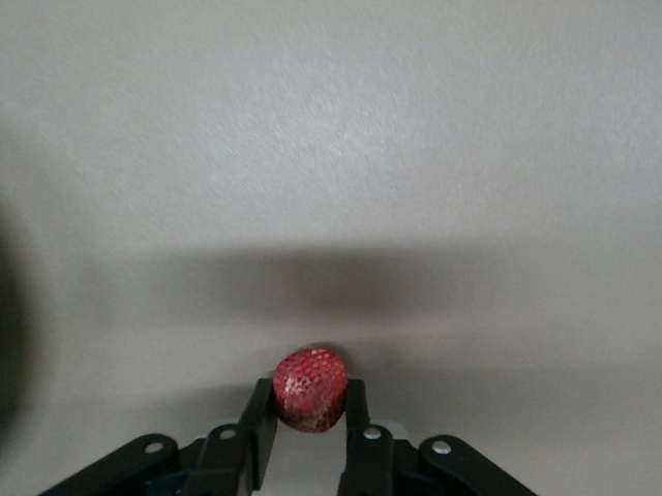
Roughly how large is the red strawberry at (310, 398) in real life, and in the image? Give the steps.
Actual size ≈ 3.0 cm
Edge pixels: (310, 348), (310, 431)
Size in pixels = 431 − 348 = 83 px
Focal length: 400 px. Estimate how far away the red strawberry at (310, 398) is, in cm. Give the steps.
Distance from the camera = focal length × actual size / size in pixels = 400 × 3.0 / 83 = 14.5 cm
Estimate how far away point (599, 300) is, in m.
0.166
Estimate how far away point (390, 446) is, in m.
0.112
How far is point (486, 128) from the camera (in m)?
0.158
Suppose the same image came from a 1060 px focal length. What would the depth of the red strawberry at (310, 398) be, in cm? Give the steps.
Distance from the camera = focal length × actual size / size in pixels = 1060 × 3.0 / 83 = 38.3 cm
